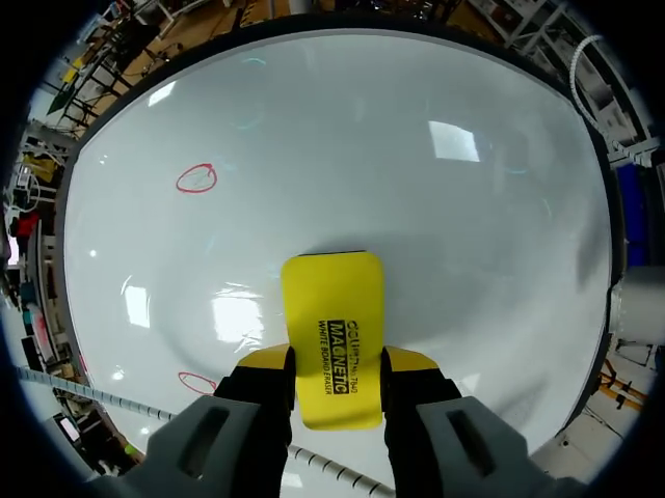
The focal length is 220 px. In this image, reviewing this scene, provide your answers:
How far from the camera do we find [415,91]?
125 mm

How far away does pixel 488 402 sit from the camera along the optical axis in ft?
0.412

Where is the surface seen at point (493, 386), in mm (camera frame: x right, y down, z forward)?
(132, 113, 125)

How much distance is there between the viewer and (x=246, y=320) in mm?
130

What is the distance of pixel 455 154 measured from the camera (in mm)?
125

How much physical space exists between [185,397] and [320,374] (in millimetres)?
159

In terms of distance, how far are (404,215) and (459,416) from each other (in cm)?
10.9

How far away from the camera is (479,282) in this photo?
0.125 meters

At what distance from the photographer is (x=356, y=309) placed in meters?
0.093

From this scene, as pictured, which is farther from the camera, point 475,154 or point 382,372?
point 475,154

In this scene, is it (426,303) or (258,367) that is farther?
(426,303)

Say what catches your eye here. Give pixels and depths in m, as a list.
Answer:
- yellow eraser [333, 311]: 0.094 m

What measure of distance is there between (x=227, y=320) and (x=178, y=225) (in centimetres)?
7.9

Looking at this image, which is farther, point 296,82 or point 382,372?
point 296,82

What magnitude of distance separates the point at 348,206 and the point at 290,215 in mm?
35

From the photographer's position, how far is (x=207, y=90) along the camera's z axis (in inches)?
5.10

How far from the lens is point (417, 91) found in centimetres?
12.4

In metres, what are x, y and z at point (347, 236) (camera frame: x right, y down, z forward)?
(0.006, -0.010, 0.128)
